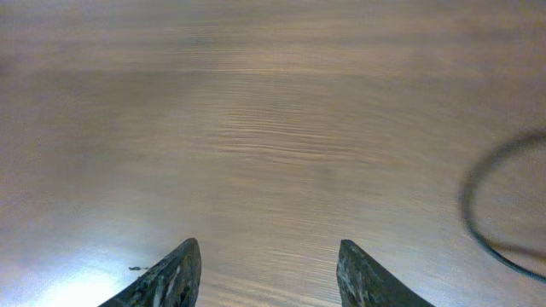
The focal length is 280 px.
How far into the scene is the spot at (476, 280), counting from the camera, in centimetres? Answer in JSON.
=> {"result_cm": 26.3}
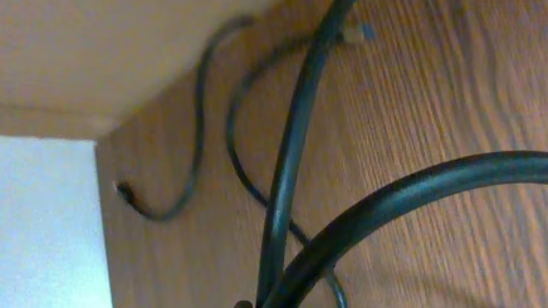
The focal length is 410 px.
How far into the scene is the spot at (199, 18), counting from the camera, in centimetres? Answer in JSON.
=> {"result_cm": 29.9}
